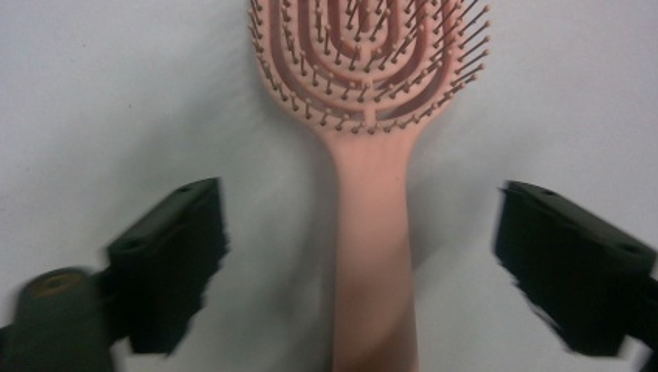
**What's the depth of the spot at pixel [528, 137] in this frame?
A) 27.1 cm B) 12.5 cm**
B) 12.5 cm

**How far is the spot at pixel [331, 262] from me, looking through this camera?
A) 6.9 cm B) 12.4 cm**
B) 12.4 cm

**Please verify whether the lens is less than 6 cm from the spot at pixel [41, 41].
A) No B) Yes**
A) No

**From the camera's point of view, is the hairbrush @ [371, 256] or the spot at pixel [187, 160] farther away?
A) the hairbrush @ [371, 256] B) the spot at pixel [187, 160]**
B) the spot at pixel [187, 160]

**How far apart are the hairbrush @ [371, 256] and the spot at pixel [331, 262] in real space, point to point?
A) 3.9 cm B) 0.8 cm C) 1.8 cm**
A) 3.9 cm

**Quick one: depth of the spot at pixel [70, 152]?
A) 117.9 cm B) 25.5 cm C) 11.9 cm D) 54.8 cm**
C) 11.9 cm

